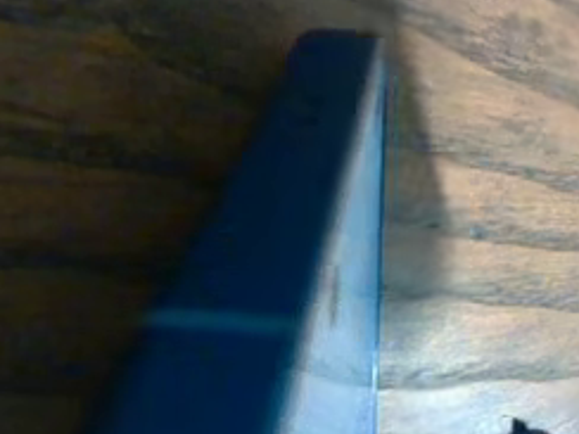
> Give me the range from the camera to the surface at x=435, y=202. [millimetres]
98 mm.
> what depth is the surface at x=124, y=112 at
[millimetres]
67 mm.
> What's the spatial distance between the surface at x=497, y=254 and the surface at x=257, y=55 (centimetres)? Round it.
6 cm.
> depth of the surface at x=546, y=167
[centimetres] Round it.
11 cm.
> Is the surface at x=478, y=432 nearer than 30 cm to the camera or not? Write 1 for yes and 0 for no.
1
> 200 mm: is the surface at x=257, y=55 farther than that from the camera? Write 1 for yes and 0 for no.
0
